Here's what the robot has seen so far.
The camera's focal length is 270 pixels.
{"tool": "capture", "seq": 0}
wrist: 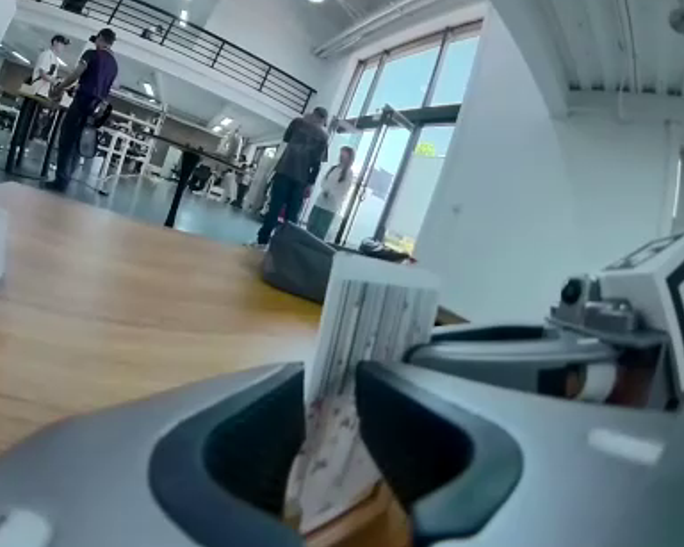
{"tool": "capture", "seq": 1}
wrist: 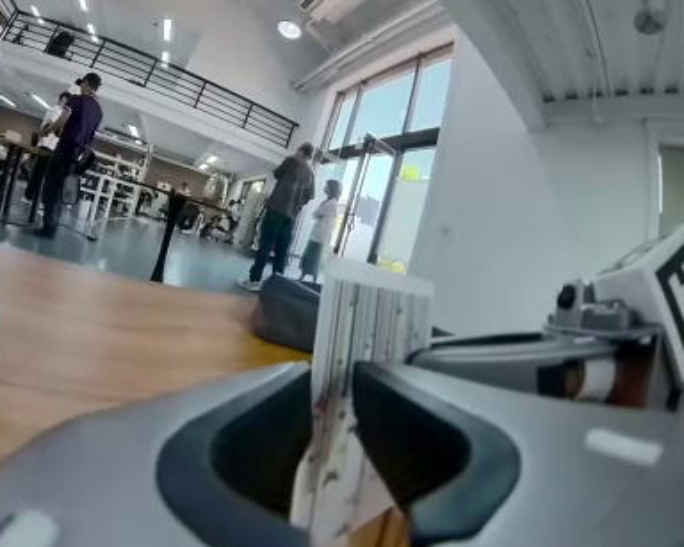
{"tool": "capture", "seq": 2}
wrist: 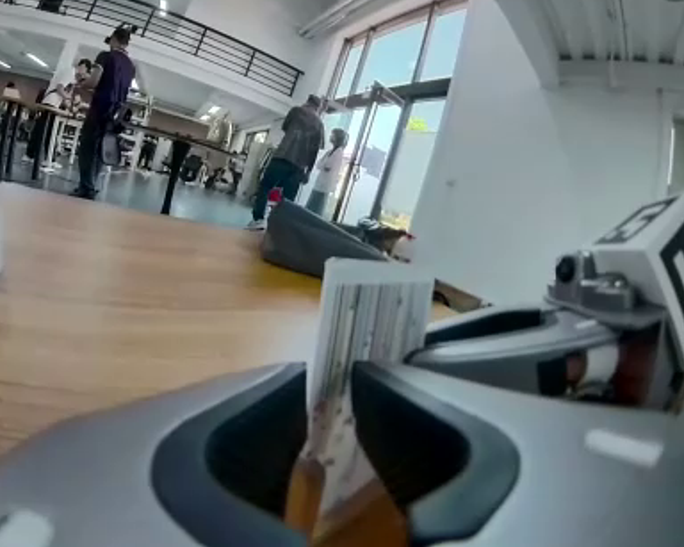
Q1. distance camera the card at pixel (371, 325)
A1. Roughly 0.4 ft.

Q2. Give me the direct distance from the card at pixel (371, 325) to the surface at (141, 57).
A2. Roughly 20.2 ft.

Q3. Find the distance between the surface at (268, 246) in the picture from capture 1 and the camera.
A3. Roughly 8.6 ft.

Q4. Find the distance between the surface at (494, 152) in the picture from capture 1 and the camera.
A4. Roughly 8.0 ft.

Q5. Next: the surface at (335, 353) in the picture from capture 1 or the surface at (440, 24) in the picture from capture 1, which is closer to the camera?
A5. The surface at (335, 353) in the picture from capture 1.

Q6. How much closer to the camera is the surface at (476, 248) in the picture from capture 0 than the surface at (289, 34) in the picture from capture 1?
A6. 5.0 ft.

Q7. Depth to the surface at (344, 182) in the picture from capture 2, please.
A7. Roughly 11.6 ft.

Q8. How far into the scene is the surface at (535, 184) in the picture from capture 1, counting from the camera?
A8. Roughly 7.0 ft.

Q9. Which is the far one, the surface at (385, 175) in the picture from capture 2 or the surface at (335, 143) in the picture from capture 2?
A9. The surface at (385, 175) in the picture from capture 2.

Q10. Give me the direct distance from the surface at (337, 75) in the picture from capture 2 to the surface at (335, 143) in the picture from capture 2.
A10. Roughly 10.4 ft.

